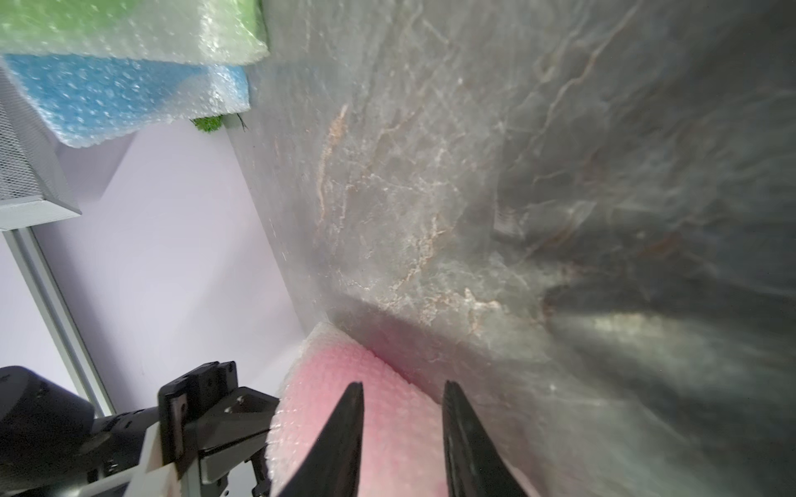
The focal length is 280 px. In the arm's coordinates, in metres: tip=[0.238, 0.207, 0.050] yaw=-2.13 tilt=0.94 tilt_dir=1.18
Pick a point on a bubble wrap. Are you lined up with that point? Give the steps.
Bubble wrap: at (95, 99)
Going straight down, the gripper lands at: (488, 332)
Offset right in the picture ≈ -0.330 m
Offset up in the picture ≈ 0.054 m
Picture right, in the arm's axes = (cos(yaw), sin(yaw)) = (cos(-2.13), sin(-2.13)) = (-0.531, -0.848)
Picture up, in the arm's axes = (-sin(yaw), cos(yaw)) = (0.848, -0.531)
Move = offset right × picture right + offset up × picture up = -0.330 × (-0.531, -0.848) + 0.054 × (0.848, -0.531) = (0.221, 0.251) m
New position = tip + move = (0.238, 0.207) + (0.221, 0.251) = (0.459, 0.458) m
Length of the move = √(0.221² + 0.251²) = 0.334 m
Lined up (within 0.02 m)? 0.334 ≥ 0.02, so no
